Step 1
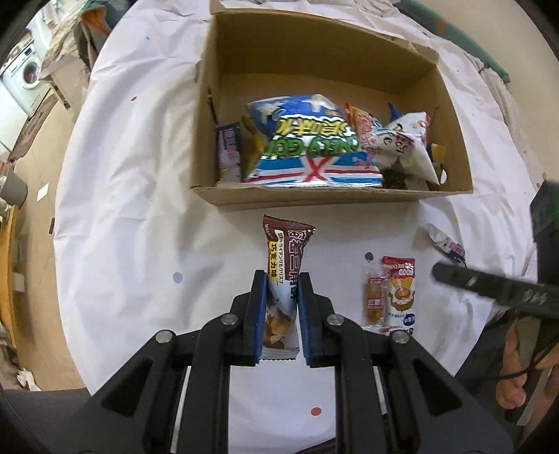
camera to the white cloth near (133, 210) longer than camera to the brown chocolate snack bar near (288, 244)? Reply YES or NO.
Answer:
YES
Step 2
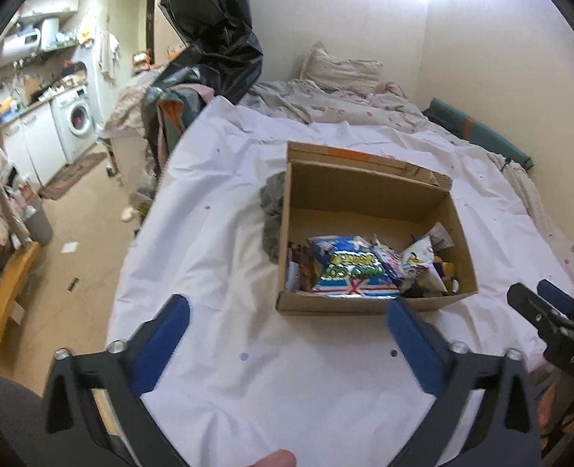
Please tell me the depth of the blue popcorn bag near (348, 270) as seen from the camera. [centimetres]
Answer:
~24.3 cm
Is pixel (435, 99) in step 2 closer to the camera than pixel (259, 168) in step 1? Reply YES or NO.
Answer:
NO
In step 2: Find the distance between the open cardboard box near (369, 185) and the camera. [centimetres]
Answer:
~33.6 cm
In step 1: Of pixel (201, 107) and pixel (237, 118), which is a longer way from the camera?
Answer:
pixel (237, 118)
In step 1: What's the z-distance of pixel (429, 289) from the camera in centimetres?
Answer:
~20.9 cm
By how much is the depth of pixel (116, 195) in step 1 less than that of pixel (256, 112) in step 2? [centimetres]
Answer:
51.4 cm
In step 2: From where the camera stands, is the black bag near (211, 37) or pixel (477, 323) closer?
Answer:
pixel (477, 323)
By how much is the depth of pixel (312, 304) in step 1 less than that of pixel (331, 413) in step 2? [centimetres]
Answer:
11.7 cm
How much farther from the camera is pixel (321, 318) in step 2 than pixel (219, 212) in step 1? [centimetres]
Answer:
8.7 cm
